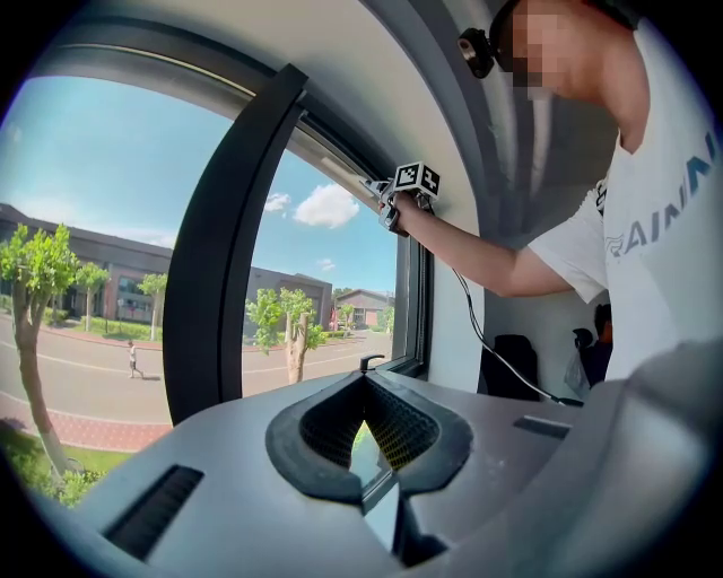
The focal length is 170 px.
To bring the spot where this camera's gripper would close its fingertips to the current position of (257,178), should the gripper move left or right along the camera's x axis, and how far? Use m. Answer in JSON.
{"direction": "left", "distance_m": 0.202}

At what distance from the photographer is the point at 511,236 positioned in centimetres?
141.9

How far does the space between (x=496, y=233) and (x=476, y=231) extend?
1.129 metres

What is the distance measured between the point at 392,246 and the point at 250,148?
712 millimetres

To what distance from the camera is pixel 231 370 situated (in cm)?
22.0

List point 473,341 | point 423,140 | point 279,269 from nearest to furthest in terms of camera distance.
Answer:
point 279,269
point 423,140
point 473,341

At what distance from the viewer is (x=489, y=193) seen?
3.238 feet

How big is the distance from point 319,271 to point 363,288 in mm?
214

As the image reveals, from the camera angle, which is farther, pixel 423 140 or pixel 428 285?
pixel 428 285

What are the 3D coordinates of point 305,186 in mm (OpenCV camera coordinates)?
(-162, -289, 439)

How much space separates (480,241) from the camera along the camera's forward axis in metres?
0.308

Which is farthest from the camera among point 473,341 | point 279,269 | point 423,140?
point 473,341

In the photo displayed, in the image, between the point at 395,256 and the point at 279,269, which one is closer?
the point at 279,269

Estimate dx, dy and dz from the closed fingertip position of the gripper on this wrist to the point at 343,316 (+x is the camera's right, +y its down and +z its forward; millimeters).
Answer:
(-69, 48, 466)

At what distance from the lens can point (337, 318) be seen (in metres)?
0.550

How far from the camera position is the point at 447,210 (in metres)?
0.892

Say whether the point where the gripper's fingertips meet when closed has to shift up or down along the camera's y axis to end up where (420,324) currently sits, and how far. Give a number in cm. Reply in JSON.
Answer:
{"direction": "down", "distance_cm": 14.3}

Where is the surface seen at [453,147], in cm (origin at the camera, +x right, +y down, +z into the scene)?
(35.7, -54.5, 50.9)

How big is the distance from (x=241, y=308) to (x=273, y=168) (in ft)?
0.921

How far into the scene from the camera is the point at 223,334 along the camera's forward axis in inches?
8.45

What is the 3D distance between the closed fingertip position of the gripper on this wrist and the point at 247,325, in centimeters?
33.1

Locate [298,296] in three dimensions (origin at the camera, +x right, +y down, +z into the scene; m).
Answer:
(-0.167, 0.025, 0.439)

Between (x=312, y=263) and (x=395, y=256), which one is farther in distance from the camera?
(x=395, y=256)

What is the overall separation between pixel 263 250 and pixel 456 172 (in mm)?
836

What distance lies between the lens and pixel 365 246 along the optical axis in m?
0.662

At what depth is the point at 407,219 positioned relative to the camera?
1.223 feet

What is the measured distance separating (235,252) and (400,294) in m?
0.781
